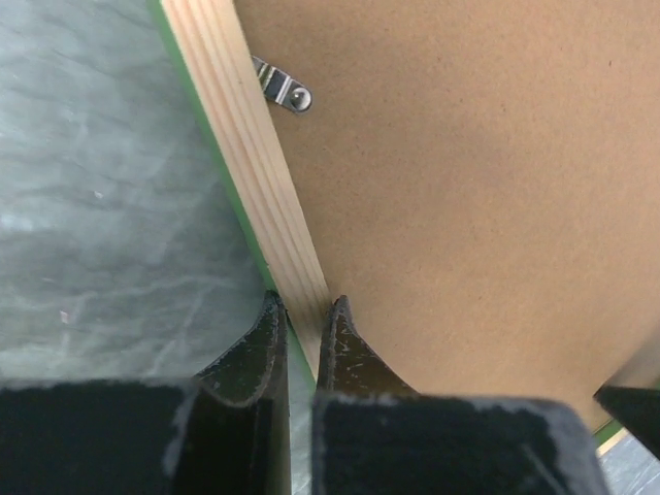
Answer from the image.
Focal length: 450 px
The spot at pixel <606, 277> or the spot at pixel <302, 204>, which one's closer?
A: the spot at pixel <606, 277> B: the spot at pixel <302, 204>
B
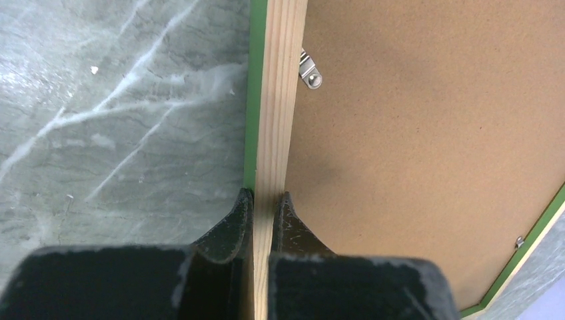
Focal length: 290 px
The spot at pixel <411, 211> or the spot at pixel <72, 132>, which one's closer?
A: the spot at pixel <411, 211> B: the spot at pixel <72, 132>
B
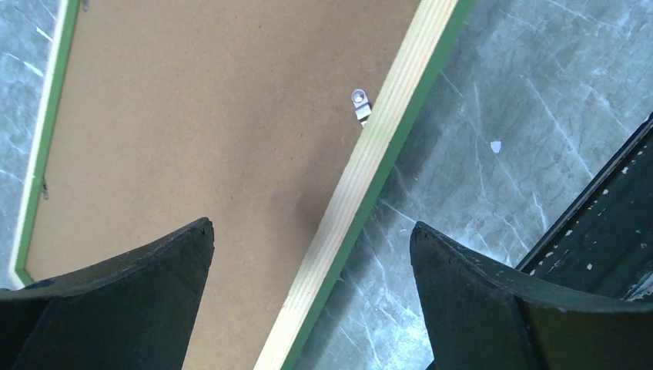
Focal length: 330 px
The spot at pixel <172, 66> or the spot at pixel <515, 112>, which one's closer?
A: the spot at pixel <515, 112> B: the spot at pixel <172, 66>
A
